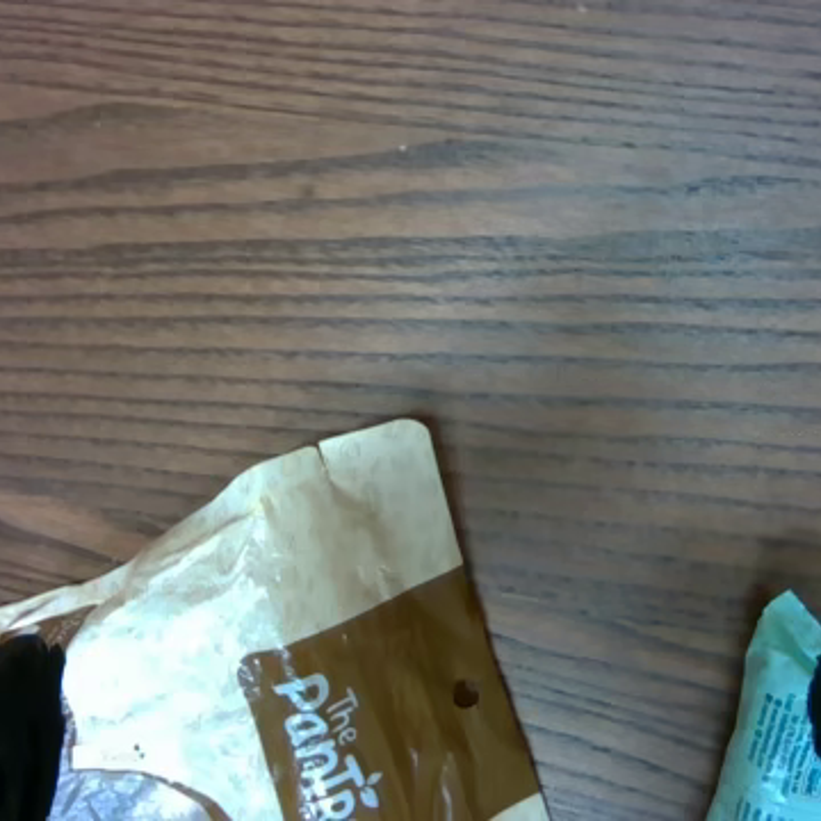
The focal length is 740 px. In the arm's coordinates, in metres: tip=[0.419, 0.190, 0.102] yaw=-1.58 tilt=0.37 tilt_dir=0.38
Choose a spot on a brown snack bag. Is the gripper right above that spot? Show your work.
Brown snack bag: pixel (286, 692)
Spot straight below the gripper: (518, 501)
Offset right in the image ≈ -0.054 m
Offset up in the image ≈ -0.042 m
Image right, in the arm's axes = (cos(yaw), sin(yaw)) = (cos(-1.58), sin(-1.58)) = (-0.009, -1.000)
Image up, in the arm's axes = (-sin(yaw), cos(yaw)) = (1.000, -0.009)
Move = offset right × image right + offset up × image up = -0.054 × (-0.009, -1.000) + (-0.042) × (1.000, -0.009) = (-0.042, 0.054) m
New position = tip + move = (0.419, 0.190) + (-0.042, 0.054) = (0.377, 0.244) m
Length of the move = √((-0.042)² + 0.054²) = 0.068 m
Lined up (within 0.02 m)? 0.068 ≥ 0.02, so no
